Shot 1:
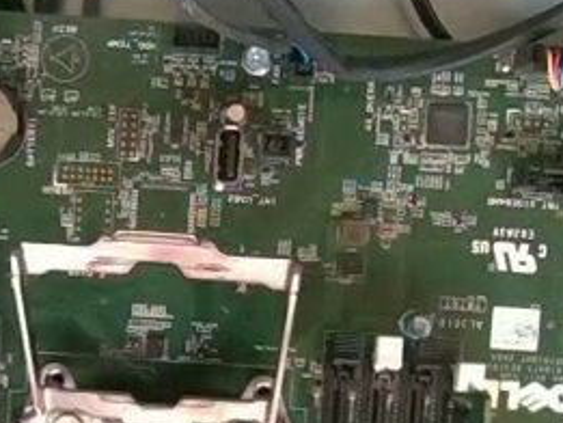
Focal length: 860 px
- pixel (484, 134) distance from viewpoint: 24.0 centimetres.
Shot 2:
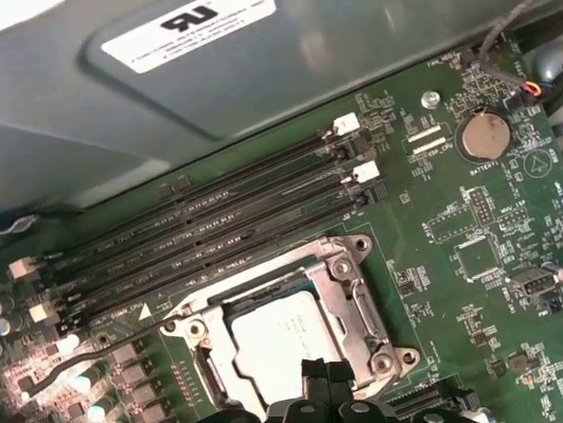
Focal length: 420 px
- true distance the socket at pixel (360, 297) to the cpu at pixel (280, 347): 4.2 centimetres.
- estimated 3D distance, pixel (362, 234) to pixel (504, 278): 6.8 centimetres.
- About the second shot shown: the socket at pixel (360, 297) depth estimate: 18.2 centimetres.
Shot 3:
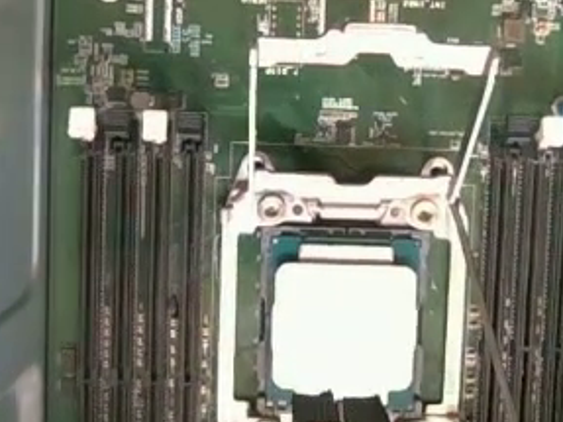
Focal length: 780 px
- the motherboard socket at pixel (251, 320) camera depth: 24.8 centimetres.
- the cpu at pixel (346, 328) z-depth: 24.2 centimetres.
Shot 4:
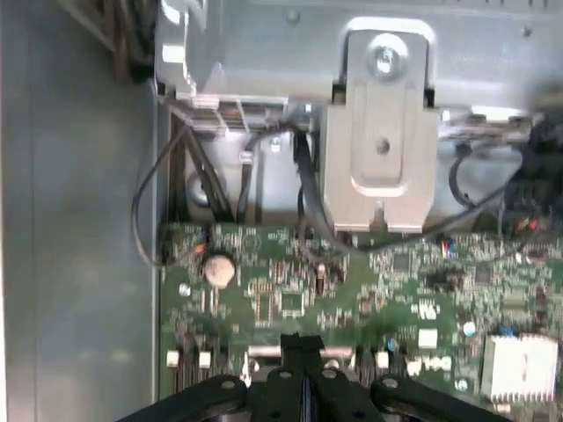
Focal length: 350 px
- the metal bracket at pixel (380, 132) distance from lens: 14.9 centimetres.
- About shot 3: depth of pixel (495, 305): 24.7 centimetres.
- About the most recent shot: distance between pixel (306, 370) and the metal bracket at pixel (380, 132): 10.0 centimetres.
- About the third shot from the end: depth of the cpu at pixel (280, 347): 18.5 centimetres.
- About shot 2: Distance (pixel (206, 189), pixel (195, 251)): 2.9 centimetres.
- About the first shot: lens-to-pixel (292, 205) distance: 23.4 centimetres.
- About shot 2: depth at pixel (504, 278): 18.4 centimetres.
